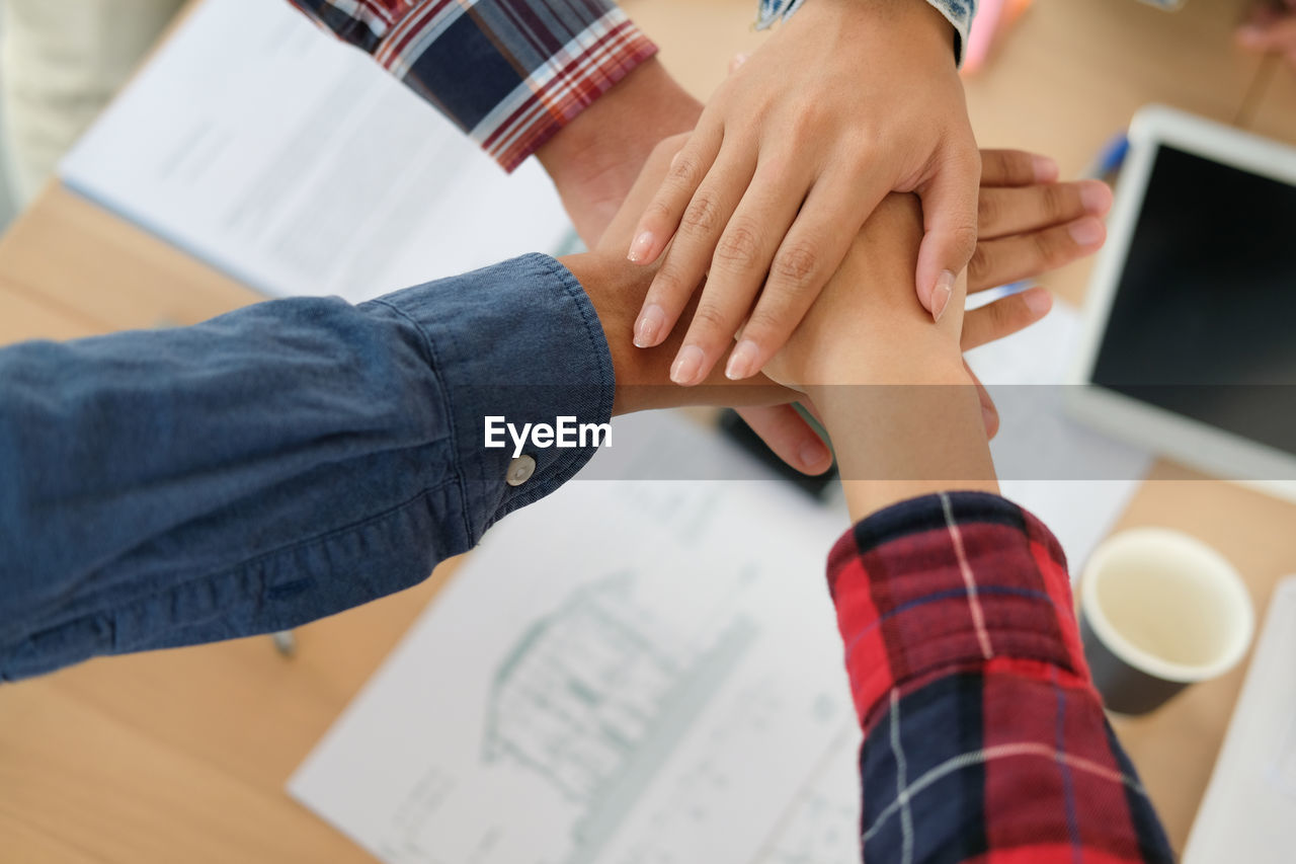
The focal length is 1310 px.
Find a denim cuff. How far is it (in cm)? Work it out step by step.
Position in the image: (512, 377)
Endpoints: (504, 262), (525, 503)
Apparent size = √((525 − 504)² + (503 − 262)²) = 242 px
Real size ≈ 10.7 cm
Depth = focal length × real size / apparent size = 1310 × 10.7 / 242 = 57.9 cm
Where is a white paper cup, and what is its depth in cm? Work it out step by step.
Position in the image: (1160, 617)
Endpoints: (1107, 707), (1204, 544)
Apparent size = √((1204 − 1107)² + (707 − 544)²) = 190 px
Real size ≈ 10.1 cm
Depth = focal length × real size / apparent size = 1310 × 10.1 / 190 = 69.6 cm
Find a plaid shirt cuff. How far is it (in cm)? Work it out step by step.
Position in the image: (950, 595)
Endpoints: (836, 602), (1069, 586)
Apparent size = √((1069 − 836)² + (602 − 586)²) = 234 px
Real size ≈ 9.2 cm
Depth = focal length × real size / apparent size = 1310 × 9.2 / 234 = 51.5 cm
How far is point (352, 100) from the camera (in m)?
0.885
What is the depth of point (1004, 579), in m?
0.509
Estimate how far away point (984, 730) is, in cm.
48.6
